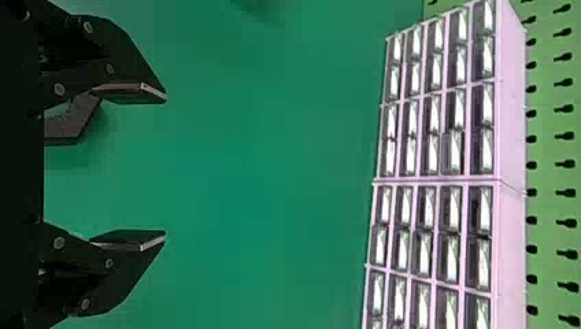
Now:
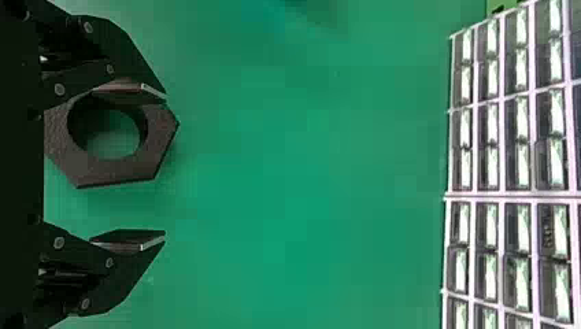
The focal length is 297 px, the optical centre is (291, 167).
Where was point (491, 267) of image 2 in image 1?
[404, 242]
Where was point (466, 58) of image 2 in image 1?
[396, 59]
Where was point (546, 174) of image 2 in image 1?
[448, 161]
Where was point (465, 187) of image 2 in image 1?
[389, 173]
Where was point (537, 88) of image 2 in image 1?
[448, 88]
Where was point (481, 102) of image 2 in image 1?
[406, 98]
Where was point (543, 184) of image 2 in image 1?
[446, 169]
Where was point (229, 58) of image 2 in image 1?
[164, 41]
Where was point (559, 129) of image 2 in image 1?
[460, 123]
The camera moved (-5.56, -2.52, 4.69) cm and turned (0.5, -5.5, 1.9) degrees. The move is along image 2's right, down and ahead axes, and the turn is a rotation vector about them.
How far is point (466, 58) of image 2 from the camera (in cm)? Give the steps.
Same point in image 1: (396, 59)
Lens distortion: small
Corrected for the turn = (396, 59) rotated by (-0.5, 5.5, -1.9) degrees = (425, 54)
Disparity in x = 425 − 466 = -41 px
Pixels from centre = 425 − 291 = 134 px
Depth = (focal length × move right − pixels from centre × move ahead) ÷ disparity = (297 × (-5.56) − 134 × 4.69) ÷ (-41) = (-1651.32 − 628.46) ÷ (-41) = -2279.78 ÷ (-41) = 55.6 cm
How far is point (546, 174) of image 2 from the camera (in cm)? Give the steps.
Same point in image 1: (448, 161)
Lens distortion: small
Corrected for the turn = (448, 161) rotated by (-0.5, 5.5, -1.9) degrees = (486, 157)
Disparity in x = 486 − 546 = -60 px
Pixels from centre = 486 − 291 = 195 px
Depth = (focal length × move right − pixels from centre × move ahead) ÷ disparity = (297 × (-5.56) − 195 × 4.69) ÷ (-60) = (-1651.32 − 914.55) ÷ (-60) = -2565.87 ÷ (-60) = 42.8 cm
